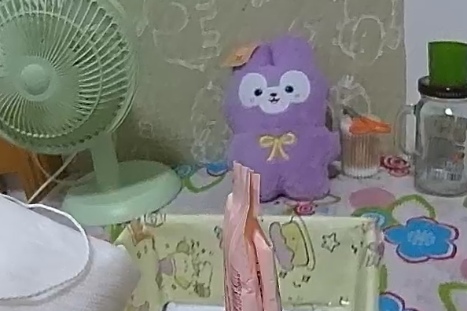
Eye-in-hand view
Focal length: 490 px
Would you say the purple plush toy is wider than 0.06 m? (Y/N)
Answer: Y
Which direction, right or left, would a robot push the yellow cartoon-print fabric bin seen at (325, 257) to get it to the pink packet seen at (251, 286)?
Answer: Left
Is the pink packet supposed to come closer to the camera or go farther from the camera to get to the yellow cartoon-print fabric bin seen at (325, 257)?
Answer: Farther
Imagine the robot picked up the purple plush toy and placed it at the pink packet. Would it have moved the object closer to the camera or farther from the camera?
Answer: Closer
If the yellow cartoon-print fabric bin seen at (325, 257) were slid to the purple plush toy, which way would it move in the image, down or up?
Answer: Up
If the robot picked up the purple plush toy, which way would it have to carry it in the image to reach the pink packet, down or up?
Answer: Down
